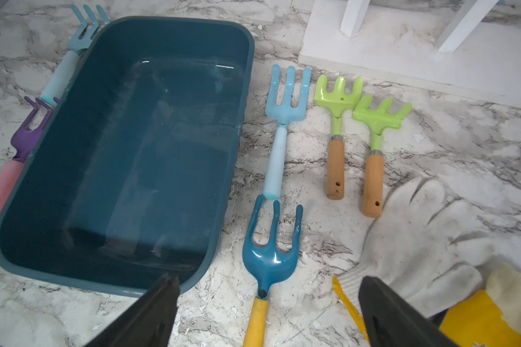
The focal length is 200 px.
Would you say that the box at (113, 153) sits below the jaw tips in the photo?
No.

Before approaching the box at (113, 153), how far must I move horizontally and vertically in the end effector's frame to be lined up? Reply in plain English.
To center the box at (113, 153) on the tool axis, the gripper moves 23.3 cm to the left and 2.3 cm down.

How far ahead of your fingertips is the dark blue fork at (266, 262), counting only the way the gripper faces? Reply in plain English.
The dark blue fork at (266, 262) is 11.7 cm ahead.

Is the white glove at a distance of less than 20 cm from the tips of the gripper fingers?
No

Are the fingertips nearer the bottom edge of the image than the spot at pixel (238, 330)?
No.

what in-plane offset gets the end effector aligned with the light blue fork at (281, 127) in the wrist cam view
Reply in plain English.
The offset is 2.4 cm to the right and 1.2 cm up.

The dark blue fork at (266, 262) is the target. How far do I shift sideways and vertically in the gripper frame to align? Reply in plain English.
The sideways and vertical offset from the gripper's axis to the dark blue fork at (266, 262) is 0.3 cm to the right and 11.4 cm down.

